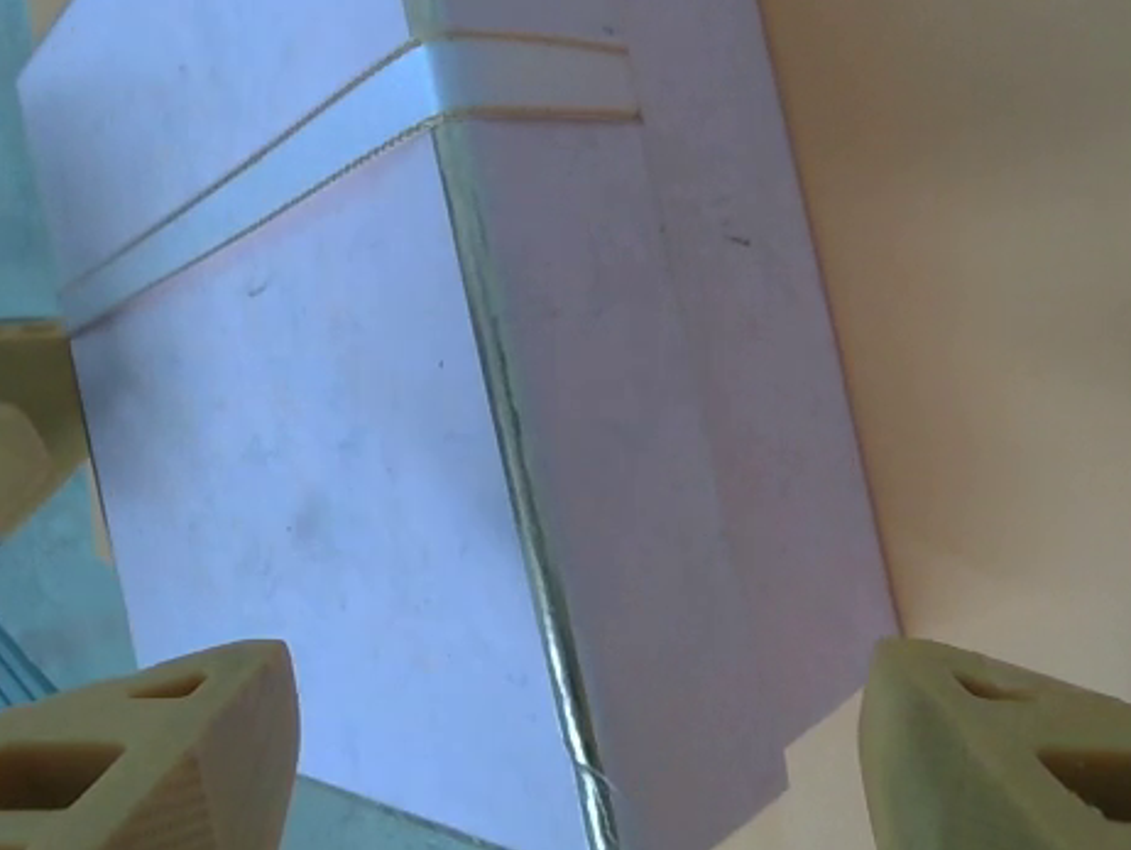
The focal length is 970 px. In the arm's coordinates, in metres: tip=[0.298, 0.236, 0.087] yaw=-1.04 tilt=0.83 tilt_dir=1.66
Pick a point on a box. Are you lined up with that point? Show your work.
Box: at (287, 368)
Going straight down, the gripper lands at: (935, 505)
Error right in the picture ≈ -0.066 m
Error up in the picture ≈ 0.021 m
Picture right, in the arm's axes = (cos(yaw), sin(yaw)) = (cos(-1.04), sin(-1.04)) = (0.506, -0.862)
Picture up, in the arm's axes = (-sin(yaw), cos(yaw)) = (0.862, 0.506)
Move = error right × picture right + error up × picture up = -0.066 × (0.506, -0.862) + 0.021 × (0.862, 0.506) = (-0.015, 0.068) m
Target = tip + move = (0.298, 0.236) + (-0.015, 0.068) = (0.283, 0.304) m
Length of the move = √((-0.015)² + 0.068²) = 0.070 m
Lined up (within 0.02 m)? 0.070 ≥ 0.02, so no
